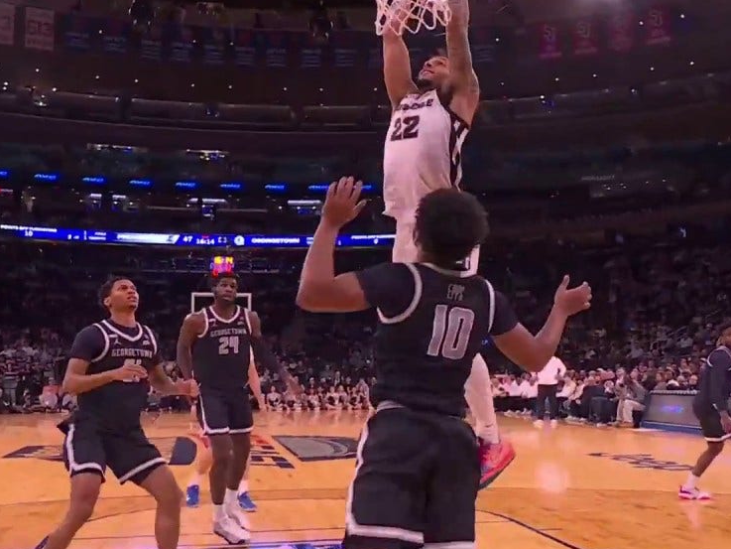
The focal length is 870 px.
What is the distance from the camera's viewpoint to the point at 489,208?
3020 cm

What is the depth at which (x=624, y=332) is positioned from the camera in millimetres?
26242

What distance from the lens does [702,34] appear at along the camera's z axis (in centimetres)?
2448

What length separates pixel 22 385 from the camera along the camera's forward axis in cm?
2567

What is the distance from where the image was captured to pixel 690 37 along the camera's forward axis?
80.8 feet

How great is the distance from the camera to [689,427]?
1706 cm

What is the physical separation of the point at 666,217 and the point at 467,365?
26.8m

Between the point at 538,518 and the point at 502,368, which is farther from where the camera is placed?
the point at 502,368

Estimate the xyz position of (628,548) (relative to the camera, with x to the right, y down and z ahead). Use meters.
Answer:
(1.78, 1.86, 5.83)

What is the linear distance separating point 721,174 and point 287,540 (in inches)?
970

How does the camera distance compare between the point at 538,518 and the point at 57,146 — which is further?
the point at 57,146

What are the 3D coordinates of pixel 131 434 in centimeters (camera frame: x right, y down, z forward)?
(-135, 92, 510)

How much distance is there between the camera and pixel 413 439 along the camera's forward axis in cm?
294

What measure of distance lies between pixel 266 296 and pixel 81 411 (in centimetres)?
2585

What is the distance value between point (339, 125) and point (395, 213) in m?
26.8

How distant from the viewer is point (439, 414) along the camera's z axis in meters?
3.02

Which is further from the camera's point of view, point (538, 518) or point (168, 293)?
point (168, 293)

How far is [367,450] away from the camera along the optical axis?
2.99 metres

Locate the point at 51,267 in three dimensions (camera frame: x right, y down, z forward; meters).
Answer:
(-10.87, -0.24, 30.82)

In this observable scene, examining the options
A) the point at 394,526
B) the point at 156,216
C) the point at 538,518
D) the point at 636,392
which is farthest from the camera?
the point at 156,216

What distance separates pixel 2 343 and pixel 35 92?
836 centimetres

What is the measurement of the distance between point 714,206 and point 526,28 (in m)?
8.03

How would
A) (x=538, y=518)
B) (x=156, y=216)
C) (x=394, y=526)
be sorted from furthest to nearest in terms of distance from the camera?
(x=156, y=216) > (x=538, y=518) > (x=394, y=526)
